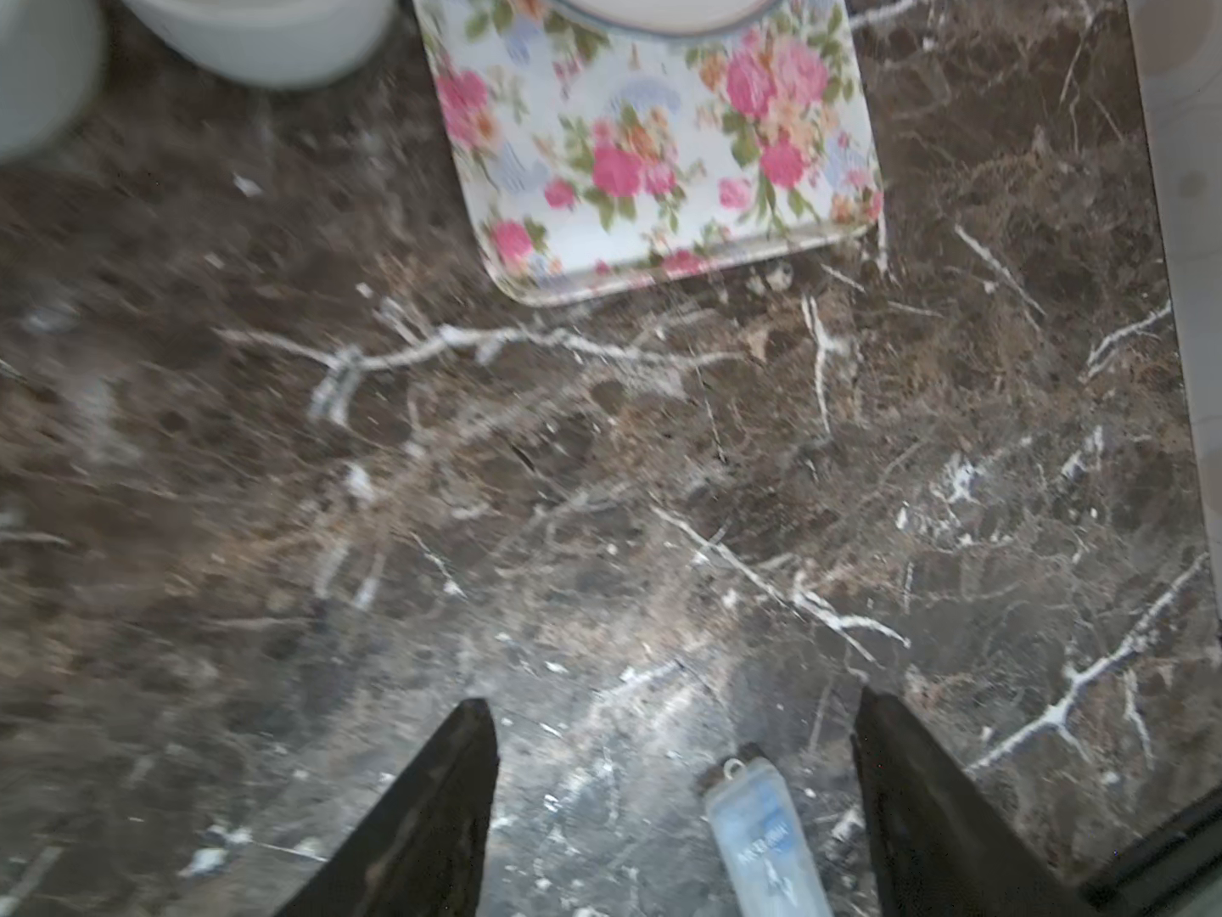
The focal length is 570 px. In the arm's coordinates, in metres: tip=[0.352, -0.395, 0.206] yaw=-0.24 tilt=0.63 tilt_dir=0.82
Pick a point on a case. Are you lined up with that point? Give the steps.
Case: at (767, 842)
Where the gripper would land if lowered straight down: (545, 551)
Gap right in the picture ≈ 0.108 m
Gap up in the picture ≈ -0.137 m
Picture right, in the arm's axes = (cos(yaw), sin(yaw)) = (cos(-0.24), sin(-0.24)) = (0.971, -0.238)
Picture up, in the arm's axes = (-sin(yaw), cos(yaw)) = (0.238, 0.971)
Move = gap right × picture right + gap up × picture up = 0.108 × (0.971, -0.238) + (-0.137) × (0.238, 0.971) = (0.072, -0.159) m
Goal = tip + move = (0.352, -0.395) + (0.072, -0.159) = (0.424, -0.554) m
Length of the move = √(0.072² + (-0.159)²) = 0.175 m
Lined up (within 0.02 m)? 0.175 ≥ 0.02, so no
